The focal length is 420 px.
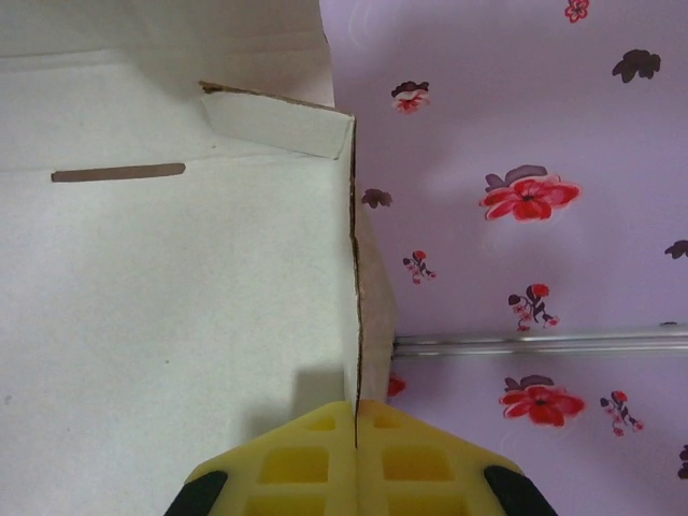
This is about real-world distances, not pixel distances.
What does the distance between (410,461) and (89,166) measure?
0.172 meters

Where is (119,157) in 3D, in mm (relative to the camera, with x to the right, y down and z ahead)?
(-94, -42, 173)

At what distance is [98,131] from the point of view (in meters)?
0.170

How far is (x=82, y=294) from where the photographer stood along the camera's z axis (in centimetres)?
16.0

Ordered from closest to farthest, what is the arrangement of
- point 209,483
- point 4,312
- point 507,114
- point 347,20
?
point 209,483 → point 4,312 → point 347,20 → point 507,114

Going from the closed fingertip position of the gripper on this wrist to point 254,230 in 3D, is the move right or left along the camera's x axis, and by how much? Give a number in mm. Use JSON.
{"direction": "left", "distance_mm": 37}

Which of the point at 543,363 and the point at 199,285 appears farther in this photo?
the point at 543,363

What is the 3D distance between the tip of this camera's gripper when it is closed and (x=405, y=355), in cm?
70.0

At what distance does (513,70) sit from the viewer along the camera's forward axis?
0.442 metres

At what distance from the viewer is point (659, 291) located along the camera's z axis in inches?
23.36

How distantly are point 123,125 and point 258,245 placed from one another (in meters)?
0.077

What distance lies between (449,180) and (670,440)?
1.485 ft

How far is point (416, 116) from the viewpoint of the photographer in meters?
0.496

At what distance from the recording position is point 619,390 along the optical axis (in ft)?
2.016

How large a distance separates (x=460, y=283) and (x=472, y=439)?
23.6cm

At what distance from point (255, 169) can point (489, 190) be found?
1.439 ft

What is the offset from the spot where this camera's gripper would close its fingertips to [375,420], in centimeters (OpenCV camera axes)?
(0.4, -0.5, -1.2)

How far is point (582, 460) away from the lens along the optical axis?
0.563 m

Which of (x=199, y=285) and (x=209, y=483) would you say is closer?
(x=209, y=483)

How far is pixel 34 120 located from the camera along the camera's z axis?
166mm

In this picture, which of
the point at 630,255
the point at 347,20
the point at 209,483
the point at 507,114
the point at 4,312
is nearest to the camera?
the point at 209,483

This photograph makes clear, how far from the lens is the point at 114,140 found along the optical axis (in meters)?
0.170

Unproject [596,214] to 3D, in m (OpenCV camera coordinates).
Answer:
(0.320, -0.057, 0.534)

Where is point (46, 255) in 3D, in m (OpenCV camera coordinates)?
(-0.118, -0.001, 0.162)

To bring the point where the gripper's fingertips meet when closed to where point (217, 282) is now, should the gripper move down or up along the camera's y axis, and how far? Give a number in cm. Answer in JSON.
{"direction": "up", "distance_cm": 2.8}

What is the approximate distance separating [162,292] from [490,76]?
42.4 cm

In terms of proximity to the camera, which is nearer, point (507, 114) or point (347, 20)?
point (347, 20)
